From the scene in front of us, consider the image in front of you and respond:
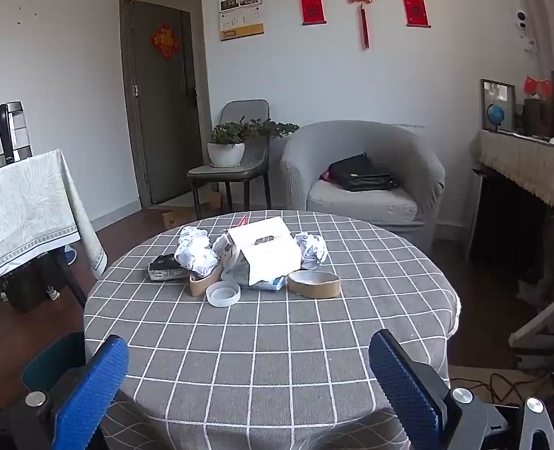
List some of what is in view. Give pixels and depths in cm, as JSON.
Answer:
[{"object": "round grey checked table", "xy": [273, 358], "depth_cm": 24.8}, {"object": "white lid", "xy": [223, 296], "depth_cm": 33.8}, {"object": "brown tape roll", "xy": [315, 283], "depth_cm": 35.9}, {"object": "grey armchair", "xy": [364, 204], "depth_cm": 120.5}, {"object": "dark packet", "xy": [163, 268], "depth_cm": 37.1}, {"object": "plant", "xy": [232, 134], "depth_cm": 152.4}]

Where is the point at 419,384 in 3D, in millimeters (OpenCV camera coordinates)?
(43, 46, 72)

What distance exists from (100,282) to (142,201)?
8.014ft

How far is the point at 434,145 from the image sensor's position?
153.6 cm

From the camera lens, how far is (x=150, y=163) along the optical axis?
255.5 cm

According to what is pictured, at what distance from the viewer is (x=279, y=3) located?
5.021ft

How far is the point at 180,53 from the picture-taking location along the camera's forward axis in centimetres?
260.2

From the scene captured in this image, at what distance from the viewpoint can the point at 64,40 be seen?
1.513m

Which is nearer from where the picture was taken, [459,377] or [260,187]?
[459,377]

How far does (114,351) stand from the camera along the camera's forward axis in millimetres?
87

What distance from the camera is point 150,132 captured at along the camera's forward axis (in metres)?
2.499

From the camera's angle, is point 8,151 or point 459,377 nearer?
point 8,151

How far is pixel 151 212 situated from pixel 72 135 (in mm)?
987

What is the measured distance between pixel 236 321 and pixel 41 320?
1310 mm

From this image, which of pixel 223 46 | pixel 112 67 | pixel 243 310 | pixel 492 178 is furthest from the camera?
pixel 112 67

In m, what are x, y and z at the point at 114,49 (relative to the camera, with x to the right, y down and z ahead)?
(-1.333, -1.548, 1.971)

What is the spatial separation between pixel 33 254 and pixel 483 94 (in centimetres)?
216.6

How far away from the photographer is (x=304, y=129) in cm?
153.8
